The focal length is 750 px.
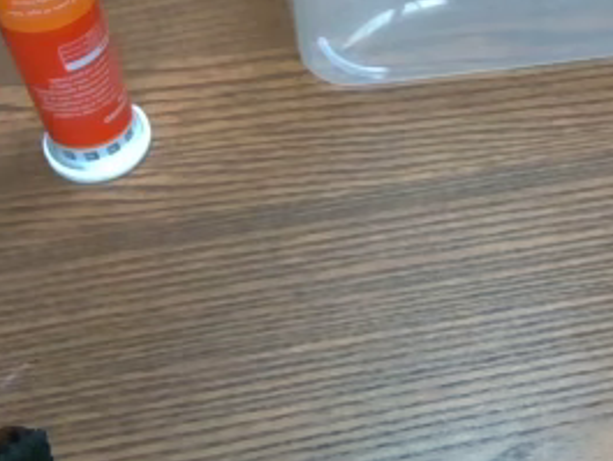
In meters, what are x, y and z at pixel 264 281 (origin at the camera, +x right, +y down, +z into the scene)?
(-0.012, 0.015, 0.231)

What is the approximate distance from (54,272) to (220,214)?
52mm

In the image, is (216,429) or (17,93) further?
(17,93)

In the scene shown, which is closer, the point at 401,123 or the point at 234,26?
the point at 401,123

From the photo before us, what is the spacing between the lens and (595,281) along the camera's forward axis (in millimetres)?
223

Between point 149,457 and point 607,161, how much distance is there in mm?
172

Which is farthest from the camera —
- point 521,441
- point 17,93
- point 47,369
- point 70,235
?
point 17,93

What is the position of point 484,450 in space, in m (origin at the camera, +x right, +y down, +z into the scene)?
(0.048, 0.059, 0.198)

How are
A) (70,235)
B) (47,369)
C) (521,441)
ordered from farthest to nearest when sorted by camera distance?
(70,235) → (47,369) → (521,441)

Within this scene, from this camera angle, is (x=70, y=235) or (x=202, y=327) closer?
(x=202, y=327)

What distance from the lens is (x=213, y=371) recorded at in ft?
0.709

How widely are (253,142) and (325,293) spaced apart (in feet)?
0.209

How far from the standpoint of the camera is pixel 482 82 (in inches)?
10.70

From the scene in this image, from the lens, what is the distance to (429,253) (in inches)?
9.15

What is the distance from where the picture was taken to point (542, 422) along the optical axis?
20.1 cm

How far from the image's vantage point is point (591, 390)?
0.670ft

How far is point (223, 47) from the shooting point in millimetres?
288

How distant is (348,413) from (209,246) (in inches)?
2.72

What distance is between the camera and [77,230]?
0.246m

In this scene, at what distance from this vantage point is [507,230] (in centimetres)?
23.6

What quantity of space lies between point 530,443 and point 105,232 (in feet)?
0.468

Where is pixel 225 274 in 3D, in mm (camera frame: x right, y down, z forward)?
(-24, 13, 233)

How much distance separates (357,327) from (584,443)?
7.1 cm
